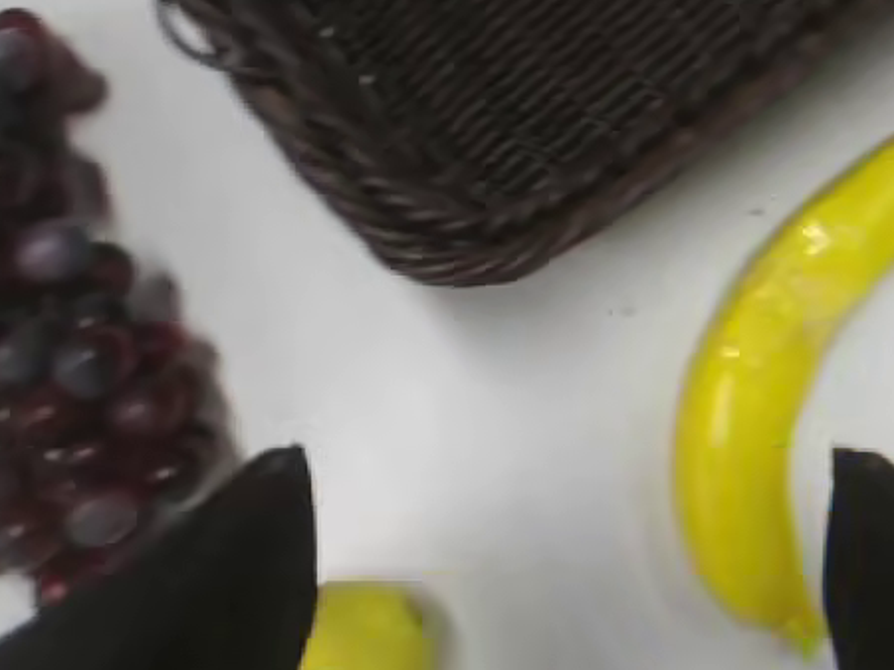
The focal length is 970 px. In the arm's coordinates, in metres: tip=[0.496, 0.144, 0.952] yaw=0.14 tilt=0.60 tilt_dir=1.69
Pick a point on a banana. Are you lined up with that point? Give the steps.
Banana: pixel (797, 351)
Going straight down, the gripper lands at: (549, 509)
Error right in the picture ≈ 0.078 m
Error up in the picture ≈ 0.049 m
Picture right, in the arm's axes = (cos(yaw), sin(yaw)) = (cos(0.14), sin(0.14)) = (0.990, 0.140)
Picture up, in the arm's axes = (-sin(yaw), cos(yaw)) = (-0.140, 0.990)
Move = error right * picture right + error up * picture up = 0.078 * (0.990, 0.140) + 0.049 * (-0.140, 0.990) = (0.070, 0.059) m
New position = tip + move = (0.496, 0.144) + (0.070, 0.059) = (0.566, 0.203) m
Distance to move = sqrt(0.070^2 + 0.059^2) = 0.092 m
Lined up (within 0.02 m)? 0.092 >= 0.02, so no
